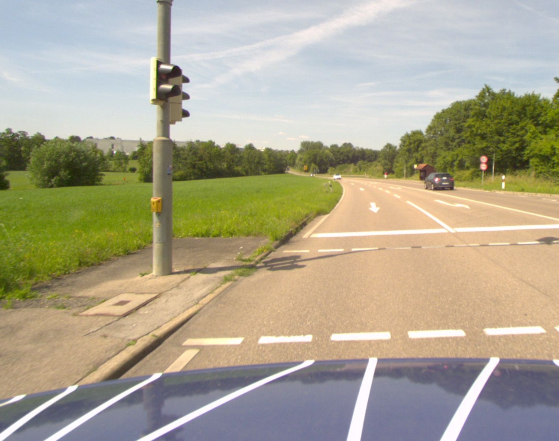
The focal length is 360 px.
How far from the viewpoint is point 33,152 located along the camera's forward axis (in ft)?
309

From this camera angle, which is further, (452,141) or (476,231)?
(452,141)

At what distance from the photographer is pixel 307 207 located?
14749mm

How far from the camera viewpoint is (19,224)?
54.4 feet

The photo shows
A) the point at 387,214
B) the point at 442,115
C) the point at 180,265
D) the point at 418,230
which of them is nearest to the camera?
the point at 180,265

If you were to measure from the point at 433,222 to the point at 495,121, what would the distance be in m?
31.8

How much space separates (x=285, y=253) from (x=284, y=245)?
0.76m

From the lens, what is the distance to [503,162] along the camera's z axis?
114 feet

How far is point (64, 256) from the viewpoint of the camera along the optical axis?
7.70m

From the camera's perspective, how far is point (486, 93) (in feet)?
132

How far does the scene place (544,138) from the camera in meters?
29.3

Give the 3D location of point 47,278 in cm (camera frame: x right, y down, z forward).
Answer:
(-313, 77, 633)

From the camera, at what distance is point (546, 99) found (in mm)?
34568

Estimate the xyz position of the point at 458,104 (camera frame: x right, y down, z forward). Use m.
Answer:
(32.16, -20.89, 57.78)

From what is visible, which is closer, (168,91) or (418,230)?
(168,91)

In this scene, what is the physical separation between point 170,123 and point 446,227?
7699 millimetres

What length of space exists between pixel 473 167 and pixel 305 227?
4107cm

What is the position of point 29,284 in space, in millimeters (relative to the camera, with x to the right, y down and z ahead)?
(-3214, 806, 6097)

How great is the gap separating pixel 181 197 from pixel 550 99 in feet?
133

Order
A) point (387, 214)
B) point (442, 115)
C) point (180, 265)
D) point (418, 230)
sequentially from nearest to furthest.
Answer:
point (180, 265) < point (418, 230) < point (387, 214) < point (442, 115)

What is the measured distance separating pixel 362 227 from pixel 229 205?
11.1 metres

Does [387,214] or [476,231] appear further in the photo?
[387,214]

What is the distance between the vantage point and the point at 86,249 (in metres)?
7.72
